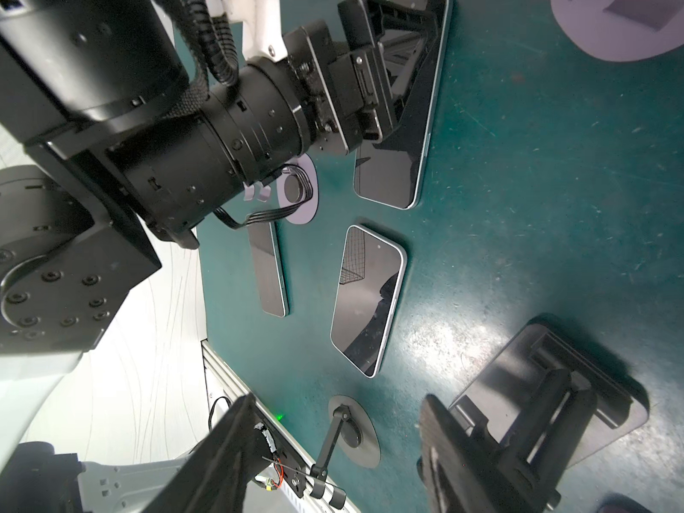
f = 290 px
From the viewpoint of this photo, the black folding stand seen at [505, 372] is 21 cm away.
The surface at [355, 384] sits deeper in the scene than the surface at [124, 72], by 25 cm.
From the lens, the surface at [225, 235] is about 53 cm away.
